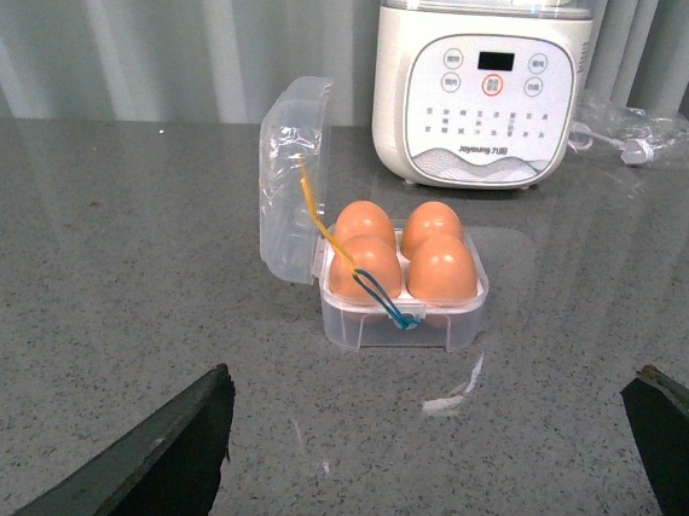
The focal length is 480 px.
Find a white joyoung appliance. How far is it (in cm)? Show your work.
Position in the image: (481, 63)
Edges: (376, 76), (577, 89)
Size in the image = √((577 - 376)² + (89 - 76)²) = 201 px
Actual size ≈ 18.7 cm
Depth = focal length × actual size / size in the image = 480 × 18.7 / 201 = 44.7 cm
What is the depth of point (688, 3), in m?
0.647
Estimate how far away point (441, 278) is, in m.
0.275
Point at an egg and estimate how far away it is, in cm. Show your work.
Position in the image: (430, 219)
Edges: (402, 236), (457, 216)
Size in the image = √((457 - 402)² + (236 - 216)²) = 59 px
Actual size ≈ 3.8 cm
Depth = focal length × actual size / size in the image = 480 × 3.8 / 59 = 30.9 cm
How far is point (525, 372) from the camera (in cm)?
28.0
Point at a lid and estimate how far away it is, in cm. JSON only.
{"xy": [294, 129], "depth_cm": 22.4}
